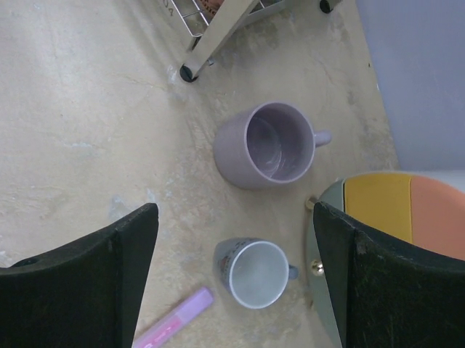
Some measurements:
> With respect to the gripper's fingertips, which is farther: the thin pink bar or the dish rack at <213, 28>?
thin pink bar
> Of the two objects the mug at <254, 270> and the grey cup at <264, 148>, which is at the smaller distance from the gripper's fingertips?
mug
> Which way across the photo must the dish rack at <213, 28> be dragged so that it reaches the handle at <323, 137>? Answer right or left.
right
